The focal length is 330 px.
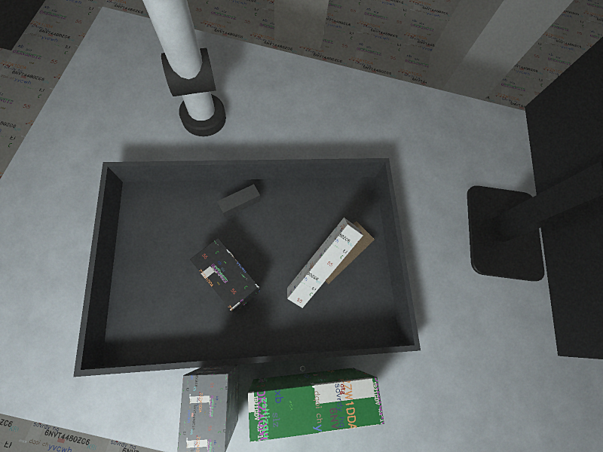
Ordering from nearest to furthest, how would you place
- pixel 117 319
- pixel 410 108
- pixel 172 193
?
pixel 117 319 → pixel 172 193 → pixel 410 108

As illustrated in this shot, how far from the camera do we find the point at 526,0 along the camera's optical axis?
1.140 m

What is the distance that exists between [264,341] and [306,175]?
373mm

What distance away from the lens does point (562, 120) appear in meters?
0.638

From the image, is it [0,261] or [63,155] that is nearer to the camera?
[0,261]

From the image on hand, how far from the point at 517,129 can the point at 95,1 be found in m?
2.230

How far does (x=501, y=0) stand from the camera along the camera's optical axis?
1.173 m

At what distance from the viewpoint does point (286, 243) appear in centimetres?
71.9

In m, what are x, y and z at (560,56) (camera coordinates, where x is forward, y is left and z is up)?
(2.025, -1.600, 1.050)

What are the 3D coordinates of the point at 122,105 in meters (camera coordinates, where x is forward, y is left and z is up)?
(0.796, 0.435, 0.294)

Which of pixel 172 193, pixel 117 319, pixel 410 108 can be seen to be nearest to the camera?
pixel 117 319

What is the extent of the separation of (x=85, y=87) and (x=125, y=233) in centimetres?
40.4

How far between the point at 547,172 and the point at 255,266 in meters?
0.624

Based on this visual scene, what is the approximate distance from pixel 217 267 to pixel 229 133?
0.354m

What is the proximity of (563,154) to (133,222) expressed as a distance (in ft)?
2.871

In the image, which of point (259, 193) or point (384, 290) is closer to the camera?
point (384, 290)

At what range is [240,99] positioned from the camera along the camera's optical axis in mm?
830

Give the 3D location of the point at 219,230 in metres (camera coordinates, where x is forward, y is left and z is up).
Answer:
(0.715, 0.179, -0.009)

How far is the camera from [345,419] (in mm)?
483

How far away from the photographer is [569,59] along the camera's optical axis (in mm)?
2022

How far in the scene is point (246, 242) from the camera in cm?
71.2

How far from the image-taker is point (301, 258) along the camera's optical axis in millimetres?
711
